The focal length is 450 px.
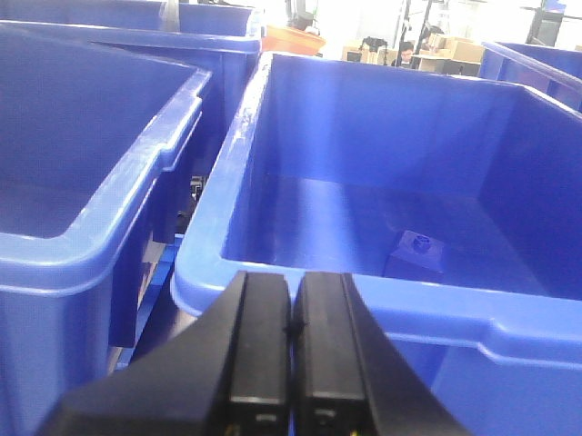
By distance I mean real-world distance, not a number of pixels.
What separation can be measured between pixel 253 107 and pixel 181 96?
0.06m

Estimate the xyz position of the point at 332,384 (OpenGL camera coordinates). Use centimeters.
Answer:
(0.9, -3.1, -7.6)

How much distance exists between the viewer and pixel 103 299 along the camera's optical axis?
0.703 ft

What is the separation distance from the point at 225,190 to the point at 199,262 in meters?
0.06

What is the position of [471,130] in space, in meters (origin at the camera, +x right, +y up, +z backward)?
(0.252, 0.092, -0.603)

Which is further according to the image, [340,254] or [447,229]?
[447,229]

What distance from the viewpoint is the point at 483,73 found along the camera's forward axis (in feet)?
3.30

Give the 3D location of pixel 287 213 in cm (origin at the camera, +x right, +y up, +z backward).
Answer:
(0.8, -1.7, -54.7)

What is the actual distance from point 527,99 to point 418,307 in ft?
1.62

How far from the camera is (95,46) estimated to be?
45.3cm

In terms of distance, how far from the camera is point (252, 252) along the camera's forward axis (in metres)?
0.47

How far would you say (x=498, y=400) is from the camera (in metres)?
0.18

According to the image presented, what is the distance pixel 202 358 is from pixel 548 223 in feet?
1.63

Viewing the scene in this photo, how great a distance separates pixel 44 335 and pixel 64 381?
32 mm

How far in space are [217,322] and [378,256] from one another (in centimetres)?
41.8

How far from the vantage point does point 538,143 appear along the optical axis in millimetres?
518

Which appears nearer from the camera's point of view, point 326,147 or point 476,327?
point 476,327

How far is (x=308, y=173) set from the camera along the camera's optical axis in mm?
633

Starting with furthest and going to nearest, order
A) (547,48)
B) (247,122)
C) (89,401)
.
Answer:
(547,48), (247,122), (89,401)

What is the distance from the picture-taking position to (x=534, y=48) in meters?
1.01

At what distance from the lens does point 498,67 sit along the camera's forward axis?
0.95m

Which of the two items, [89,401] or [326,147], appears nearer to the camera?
[89,401]

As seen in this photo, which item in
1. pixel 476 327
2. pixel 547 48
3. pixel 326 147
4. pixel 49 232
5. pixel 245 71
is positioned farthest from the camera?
pixel 547 48
